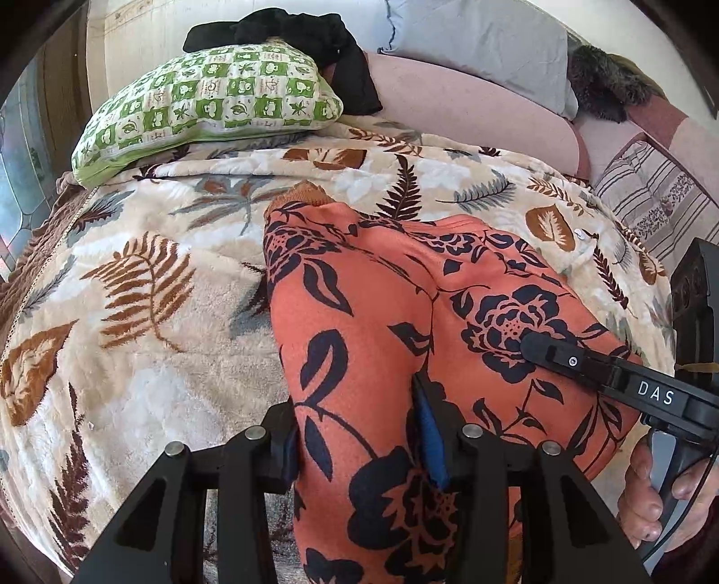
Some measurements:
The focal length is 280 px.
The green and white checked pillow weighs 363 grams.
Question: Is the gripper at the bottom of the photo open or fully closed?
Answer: The gripper is at least partly open, with fabric between its jaws.

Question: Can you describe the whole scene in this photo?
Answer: A gripper reaches toward a piece of floral fabric in front of a bed or couch spread with a leaf-patterned blanket. Several pillows or cushions and some dark fabric lie toward the back. On the right, a hand holds a black device with white lettering.

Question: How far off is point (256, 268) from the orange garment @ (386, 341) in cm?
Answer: 15.6 cm.

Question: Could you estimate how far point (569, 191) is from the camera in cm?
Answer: 51.9 cm.

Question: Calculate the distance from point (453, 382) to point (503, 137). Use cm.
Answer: 65.5 cm.

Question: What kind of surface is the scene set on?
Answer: A bed or couch covered with a blanket

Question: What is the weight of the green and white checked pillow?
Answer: The green and white checked pillow weighs 363 grams.

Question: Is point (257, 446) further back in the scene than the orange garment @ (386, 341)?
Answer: No.

